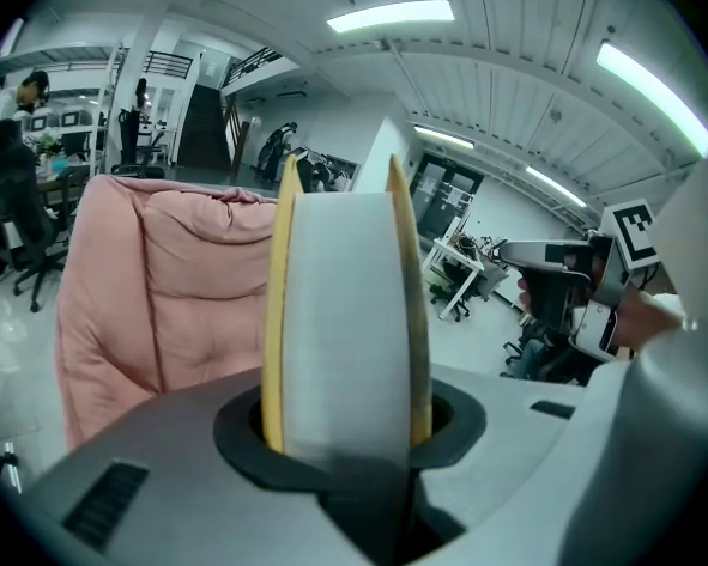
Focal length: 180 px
Estimate depth: point (422, 157).
[a] 4.29 metres
[b] 1.95 metres
[a]

Estimate depth: point (356, 135).
[a] 5.29 metres
[b] 2.83 metres
[b]

Estimate depth: point (489, 176).
[a] 3.49 metres
[b] 1.91 metres
[a]

Estimate depth: point (234, 200).
[a] 0.34 metres
[b] 0.18 metres
[c] 0.65 metres
[d] 0.09 metres
[a]

Estimate depth: point (370, 122).
[a] 3.91 metres
[b] 2.63 metres
[b]

Estimate depth: point (494, 299).
[a] 3.49 metres
[b] 2.25 metres
[a]

How far off is point (488, 230) from whoever took this picture?
[a] 3.87 metres
[b] 1.59 metres
[c] 2.48 metres
[a]

